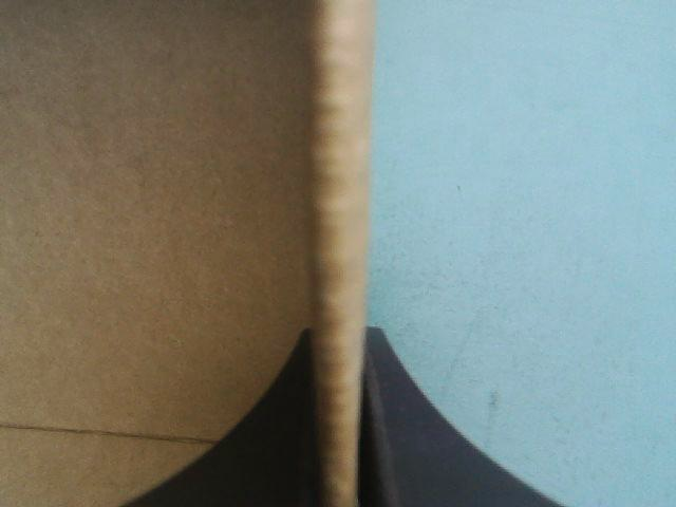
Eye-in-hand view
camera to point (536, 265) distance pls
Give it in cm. 36.4
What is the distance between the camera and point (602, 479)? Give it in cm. 32.2
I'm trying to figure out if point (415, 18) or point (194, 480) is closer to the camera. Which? point (194, 480)
